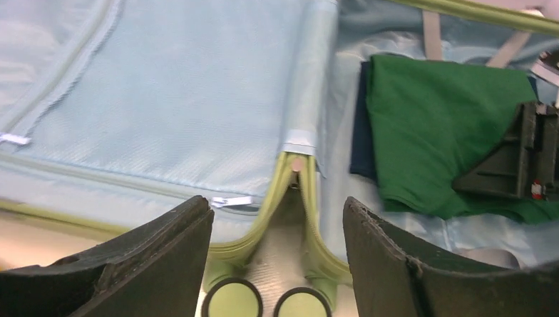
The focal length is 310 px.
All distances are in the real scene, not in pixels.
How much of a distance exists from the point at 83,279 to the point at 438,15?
1.787ft

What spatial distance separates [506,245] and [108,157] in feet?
1.516

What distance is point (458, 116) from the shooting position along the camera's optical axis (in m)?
0.400

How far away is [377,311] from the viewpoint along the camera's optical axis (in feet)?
0.291

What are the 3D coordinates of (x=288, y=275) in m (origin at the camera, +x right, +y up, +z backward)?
(0.010, -0.130, -0.341)

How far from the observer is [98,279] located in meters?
0.062

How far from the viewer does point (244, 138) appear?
1.035 ft

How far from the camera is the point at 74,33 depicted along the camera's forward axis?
0.375 metres

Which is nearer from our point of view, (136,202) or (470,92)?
(136,202)

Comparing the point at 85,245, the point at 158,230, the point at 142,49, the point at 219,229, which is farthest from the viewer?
the point at 142,49

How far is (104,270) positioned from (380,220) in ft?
0.274

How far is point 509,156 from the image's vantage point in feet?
1.087

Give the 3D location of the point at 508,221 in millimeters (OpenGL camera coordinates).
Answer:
(295, -81, -385)

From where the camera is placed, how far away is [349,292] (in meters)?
0.339

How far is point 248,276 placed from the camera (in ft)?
1.098

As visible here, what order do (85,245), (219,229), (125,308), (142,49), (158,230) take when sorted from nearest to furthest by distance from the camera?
(125,308) < (158,230) < (219,229) < (85,245) < (142,49)

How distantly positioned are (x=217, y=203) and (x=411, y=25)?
41.6cm

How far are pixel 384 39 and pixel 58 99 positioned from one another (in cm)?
46.4

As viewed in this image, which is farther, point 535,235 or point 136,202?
point 535,235

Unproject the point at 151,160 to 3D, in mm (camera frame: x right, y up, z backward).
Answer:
(-123, -2, -298)

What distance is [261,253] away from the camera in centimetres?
34.9

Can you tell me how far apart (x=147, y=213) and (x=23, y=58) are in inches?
9.59

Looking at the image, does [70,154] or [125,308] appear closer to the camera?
[125,308]
